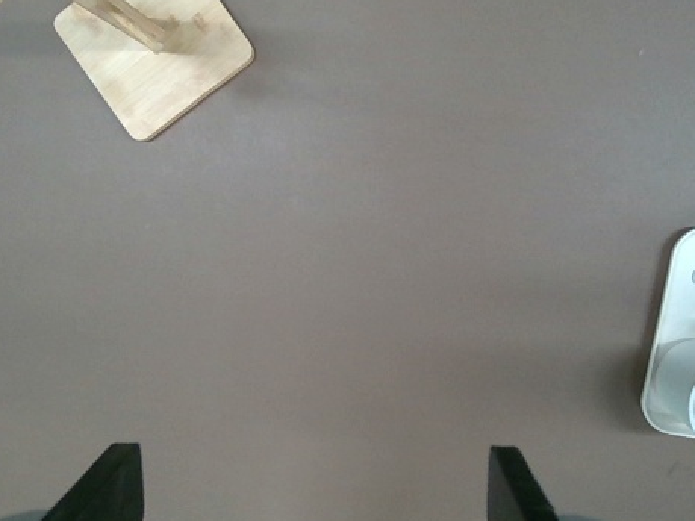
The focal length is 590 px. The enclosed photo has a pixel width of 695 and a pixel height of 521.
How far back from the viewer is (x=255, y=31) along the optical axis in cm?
61.7

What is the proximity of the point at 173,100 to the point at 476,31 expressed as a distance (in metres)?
0.33

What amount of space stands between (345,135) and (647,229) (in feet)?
1.08

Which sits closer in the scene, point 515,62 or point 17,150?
point 515,62

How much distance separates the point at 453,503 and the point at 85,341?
1.480 feet

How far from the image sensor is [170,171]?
25.13 inches

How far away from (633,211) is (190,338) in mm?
495

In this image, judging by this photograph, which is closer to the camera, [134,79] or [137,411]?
[134,79]

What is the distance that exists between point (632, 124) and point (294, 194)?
357 millimetres

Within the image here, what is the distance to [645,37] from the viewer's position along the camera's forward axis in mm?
587

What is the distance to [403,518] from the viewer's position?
0.66m

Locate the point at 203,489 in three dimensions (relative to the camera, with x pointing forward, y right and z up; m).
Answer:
(0.672, -0.165, -0.262)

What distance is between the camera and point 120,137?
0.64 metres

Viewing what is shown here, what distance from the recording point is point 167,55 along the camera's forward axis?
2.041ft

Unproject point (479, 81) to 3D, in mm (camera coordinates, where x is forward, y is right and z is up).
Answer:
(604, 136, 186)

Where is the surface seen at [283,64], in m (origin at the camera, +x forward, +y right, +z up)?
(0.618, -0.067, 0.207)

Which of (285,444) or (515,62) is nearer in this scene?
(515,62)

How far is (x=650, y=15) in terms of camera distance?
0.58 meters

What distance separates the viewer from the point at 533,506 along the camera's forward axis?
12.0cm

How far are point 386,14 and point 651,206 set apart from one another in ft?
1.11

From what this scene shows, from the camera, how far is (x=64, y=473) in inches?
26.88
